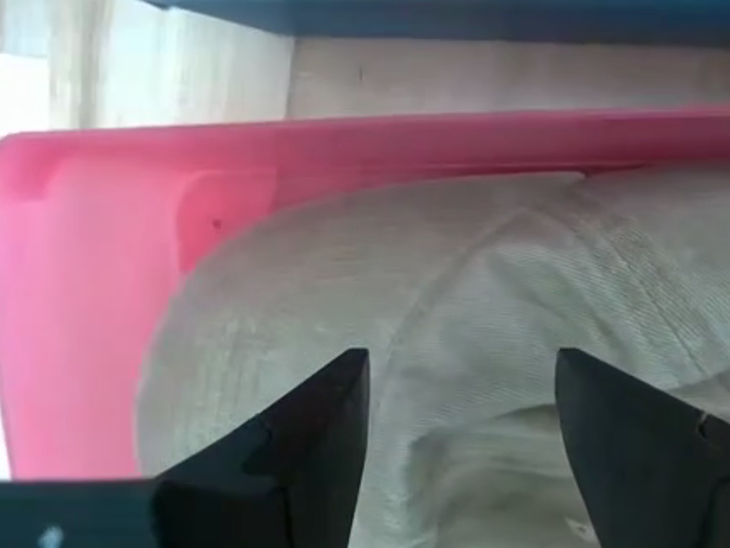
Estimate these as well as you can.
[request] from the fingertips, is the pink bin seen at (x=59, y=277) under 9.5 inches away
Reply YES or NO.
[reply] YES
